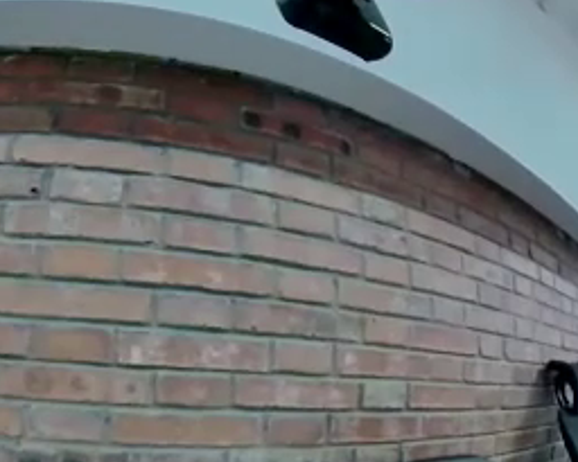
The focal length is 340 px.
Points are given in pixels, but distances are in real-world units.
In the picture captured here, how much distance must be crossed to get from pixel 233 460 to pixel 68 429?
0.25 m

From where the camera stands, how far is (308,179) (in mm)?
645

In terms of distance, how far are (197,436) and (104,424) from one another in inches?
5.38

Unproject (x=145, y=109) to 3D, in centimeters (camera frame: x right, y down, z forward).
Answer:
(-21.5, -20.9, 54.2)

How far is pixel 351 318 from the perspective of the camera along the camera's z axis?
0.60m

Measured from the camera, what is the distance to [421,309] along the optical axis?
0.69 meters

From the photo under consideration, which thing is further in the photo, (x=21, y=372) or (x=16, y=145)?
(x=16, y=145)

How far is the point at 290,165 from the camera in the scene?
635mm

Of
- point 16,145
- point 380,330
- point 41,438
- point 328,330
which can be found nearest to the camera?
point 41,438

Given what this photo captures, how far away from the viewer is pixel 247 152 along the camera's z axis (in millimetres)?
602

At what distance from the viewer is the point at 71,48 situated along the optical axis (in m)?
0.51

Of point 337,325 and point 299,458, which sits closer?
point 299,458

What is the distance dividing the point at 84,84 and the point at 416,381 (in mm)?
789

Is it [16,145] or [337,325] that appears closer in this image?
[16,145]

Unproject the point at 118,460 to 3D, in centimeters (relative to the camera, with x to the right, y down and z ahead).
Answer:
(-21.4, 30.2, 34.2)

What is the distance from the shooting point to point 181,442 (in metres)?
0.39

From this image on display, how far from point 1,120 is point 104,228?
0.25 meters

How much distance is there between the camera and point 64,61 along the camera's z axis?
1.662ft

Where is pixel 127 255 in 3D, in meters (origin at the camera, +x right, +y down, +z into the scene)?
(-0.220, 0.025, 0.447)

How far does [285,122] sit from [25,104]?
43.7 cm

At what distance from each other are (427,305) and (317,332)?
0.28 m

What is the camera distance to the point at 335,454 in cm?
51.0

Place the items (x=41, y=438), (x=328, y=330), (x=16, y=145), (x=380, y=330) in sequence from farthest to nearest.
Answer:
(x=380, y=330)
(x=328, y=330)
(x=16, y=145)
(x=41, y=438)
